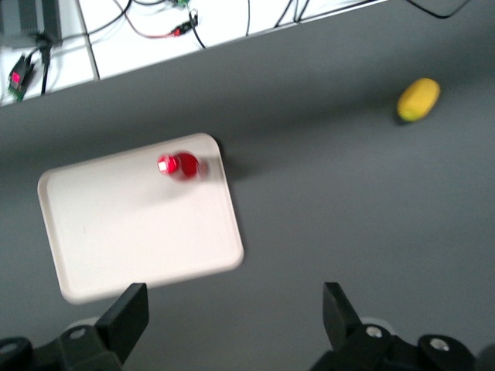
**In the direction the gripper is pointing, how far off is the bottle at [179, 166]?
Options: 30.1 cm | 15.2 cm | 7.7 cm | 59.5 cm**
30.1 cm

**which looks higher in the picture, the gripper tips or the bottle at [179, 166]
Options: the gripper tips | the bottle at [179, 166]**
the bottle at [179, 166]

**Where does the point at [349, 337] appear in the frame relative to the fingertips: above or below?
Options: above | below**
below

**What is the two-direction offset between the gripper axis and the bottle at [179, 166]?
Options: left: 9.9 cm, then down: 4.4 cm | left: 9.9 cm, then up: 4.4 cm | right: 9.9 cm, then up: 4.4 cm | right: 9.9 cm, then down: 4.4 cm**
left: 9.9 cm, then up: 4.4 cm

